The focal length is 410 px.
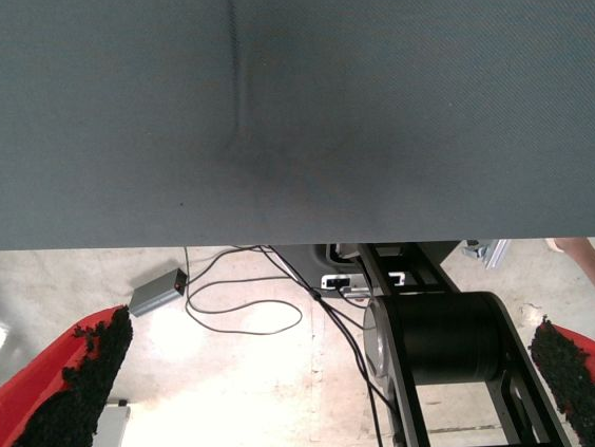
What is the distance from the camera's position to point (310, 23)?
17.2cm

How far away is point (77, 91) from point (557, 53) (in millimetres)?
215

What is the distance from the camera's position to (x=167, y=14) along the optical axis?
16.6 centimetres

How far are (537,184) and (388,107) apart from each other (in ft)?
0.329

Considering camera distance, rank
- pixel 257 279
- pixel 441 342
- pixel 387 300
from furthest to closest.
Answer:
pixel 257 279 > pixel 387 300 > pixel 441 342

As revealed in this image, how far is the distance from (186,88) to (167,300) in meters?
1.359

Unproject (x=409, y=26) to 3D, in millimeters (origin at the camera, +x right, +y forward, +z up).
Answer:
(47, 175, 83)

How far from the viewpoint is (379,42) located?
0.583ft

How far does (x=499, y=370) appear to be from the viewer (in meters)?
0.526

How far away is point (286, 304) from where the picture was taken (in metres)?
1.624

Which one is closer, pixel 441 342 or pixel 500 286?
pixel 441 342

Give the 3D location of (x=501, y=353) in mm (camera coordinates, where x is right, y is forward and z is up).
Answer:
(261, 522, -166)

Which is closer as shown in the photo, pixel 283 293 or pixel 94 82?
pixel 94 82

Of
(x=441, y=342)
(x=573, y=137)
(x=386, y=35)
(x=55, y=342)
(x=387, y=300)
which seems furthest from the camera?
(x=387, y=300)

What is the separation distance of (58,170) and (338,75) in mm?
144

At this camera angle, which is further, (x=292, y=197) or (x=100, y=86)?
(x=292, y=197)

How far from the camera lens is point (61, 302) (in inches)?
61.17

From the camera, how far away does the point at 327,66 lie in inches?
7.17

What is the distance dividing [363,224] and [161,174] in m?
0.113

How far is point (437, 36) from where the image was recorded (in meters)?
0.178

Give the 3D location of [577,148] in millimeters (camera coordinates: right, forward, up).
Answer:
(146, 214, 39)

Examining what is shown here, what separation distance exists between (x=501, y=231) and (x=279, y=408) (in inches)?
81.96

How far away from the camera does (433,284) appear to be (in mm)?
652
